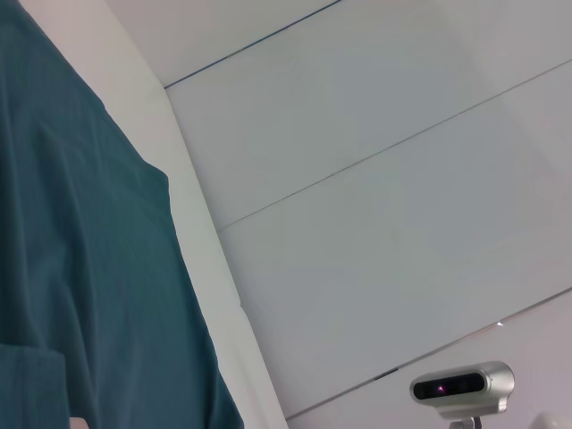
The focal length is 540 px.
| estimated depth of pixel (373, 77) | 44 inches. |
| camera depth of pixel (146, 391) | 16 inches. |
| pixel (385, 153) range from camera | 42 inches. |
